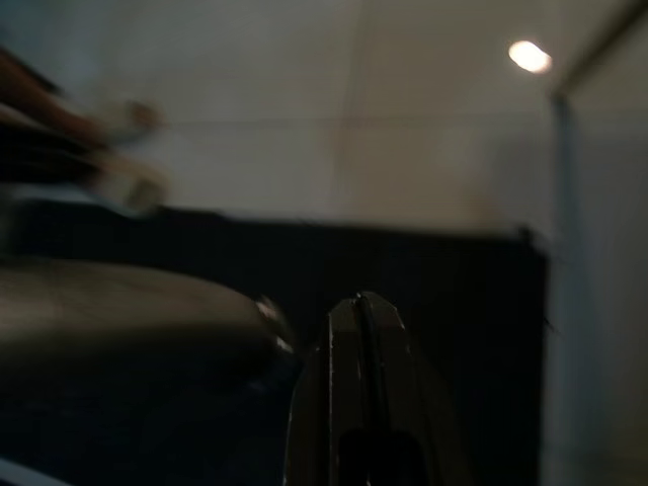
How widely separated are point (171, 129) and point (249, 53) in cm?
24.2

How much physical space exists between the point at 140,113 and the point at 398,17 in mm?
619

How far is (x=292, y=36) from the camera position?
0.885 metres

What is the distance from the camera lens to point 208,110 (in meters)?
0.893

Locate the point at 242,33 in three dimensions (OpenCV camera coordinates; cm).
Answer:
(-18.7, -46.4, 92.9)

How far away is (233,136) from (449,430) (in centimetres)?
84.7

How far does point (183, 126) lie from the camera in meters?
0.898

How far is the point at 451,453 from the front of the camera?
0.068 meters

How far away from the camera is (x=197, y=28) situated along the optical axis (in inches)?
38.82

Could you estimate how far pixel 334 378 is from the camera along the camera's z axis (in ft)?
0.256

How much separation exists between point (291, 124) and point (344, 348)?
2.593 feet

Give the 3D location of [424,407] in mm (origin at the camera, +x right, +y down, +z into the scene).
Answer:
(18, 31, 74)

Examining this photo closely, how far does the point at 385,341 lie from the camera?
0.282 feet

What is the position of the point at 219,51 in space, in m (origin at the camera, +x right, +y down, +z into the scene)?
(-0.242, -0.428, 0.937)

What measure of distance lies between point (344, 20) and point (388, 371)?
921 millimetres

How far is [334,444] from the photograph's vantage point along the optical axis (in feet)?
0.224

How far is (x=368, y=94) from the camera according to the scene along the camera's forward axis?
0.811 metres
